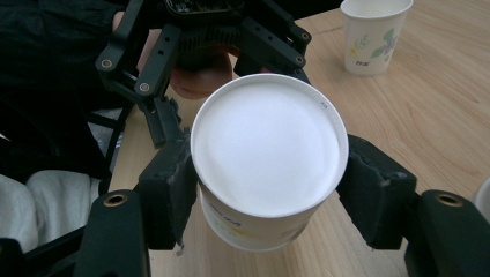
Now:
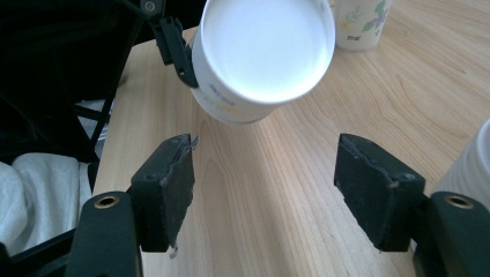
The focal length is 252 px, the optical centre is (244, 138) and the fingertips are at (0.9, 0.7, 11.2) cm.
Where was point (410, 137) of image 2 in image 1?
[418, 171]
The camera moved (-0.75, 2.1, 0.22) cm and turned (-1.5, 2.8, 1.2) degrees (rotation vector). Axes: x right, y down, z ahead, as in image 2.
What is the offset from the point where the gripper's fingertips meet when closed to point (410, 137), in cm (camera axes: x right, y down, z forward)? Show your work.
Match in image 1: (418, 171)
Lens distortion: small
Corrected for the turn = (418, 171) rotated by (1.5, -2.8, -1.2) degrees = (400, 160)
Shift in y = 160 - 137 = 23 px
Pixels from centre = 160 - 138 = 22 px
Depth = (focal length * move down - pixels from centre * move ahead) / shift = (252 * 2.1 - 22 * 0.22) / 23 = (529.2 - 4.84) / 23 = 524.36 / 23 = 22.8 cm
Right of the camera ≈ 15.2 cm
Down from the camera ≈ 0.0 cm
Offset = (right, down, depth) - fingertips = (15.2, 0.0, 22.8) - (0.9, 0.7, 11.2) = (14.3, -0.7, 11.6) cm
Between the fingers? no
